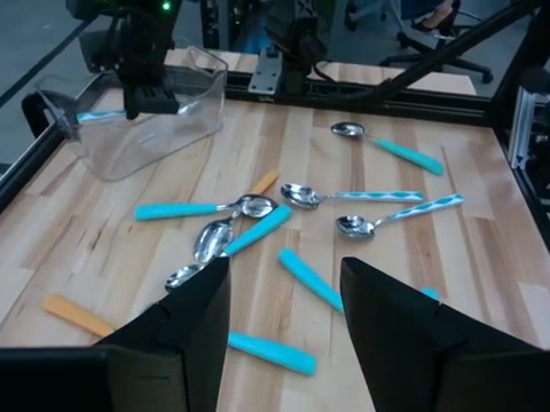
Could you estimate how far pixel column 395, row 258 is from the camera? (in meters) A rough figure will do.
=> 0.47 metres
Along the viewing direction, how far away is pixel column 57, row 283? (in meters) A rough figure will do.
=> 0.41 metres
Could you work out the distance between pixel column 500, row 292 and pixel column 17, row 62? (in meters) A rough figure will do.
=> 2.96 metres
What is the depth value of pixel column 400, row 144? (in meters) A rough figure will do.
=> 0.63 metres
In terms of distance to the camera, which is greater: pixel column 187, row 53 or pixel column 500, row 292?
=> pixel column 187, row 53
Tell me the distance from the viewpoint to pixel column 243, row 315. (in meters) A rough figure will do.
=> 0.40 metres
